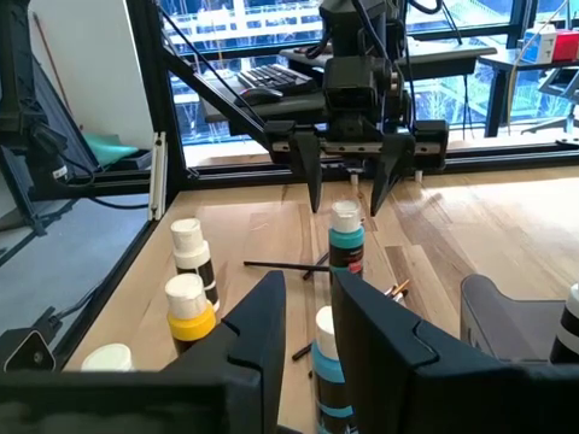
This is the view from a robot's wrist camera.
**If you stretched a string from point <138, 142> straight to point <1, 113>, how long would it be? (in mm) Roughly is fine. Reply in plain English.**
Straight-line distance, point <138, 142> to point <1, 113>: 3083 mm.

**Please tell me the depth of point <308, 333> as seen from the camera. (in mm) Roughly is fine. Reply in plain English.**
From the lens, point <308, 333> is about 361 mm away.

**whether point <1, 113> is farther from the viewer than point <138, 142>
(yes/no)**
no

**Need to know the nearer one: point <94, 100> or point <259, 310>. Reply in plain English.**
Of point <94, 100> and point <259, 310>, the shallower in depth is point <259, 310>.

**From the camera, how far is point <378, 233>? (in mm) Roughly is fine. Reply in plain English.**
The camera sees point <378, 233> at a depth of 515 mm.

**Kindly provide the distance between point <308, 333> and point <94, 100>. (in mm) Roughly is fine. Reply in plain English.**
A straight line from point <308, 333> to point <94, 100> would be 3659 mm long.

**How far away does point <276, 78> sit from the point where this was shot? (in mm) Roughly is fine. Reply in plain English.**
By my estimate, point <276, 78> is 1160 mm from the camera.

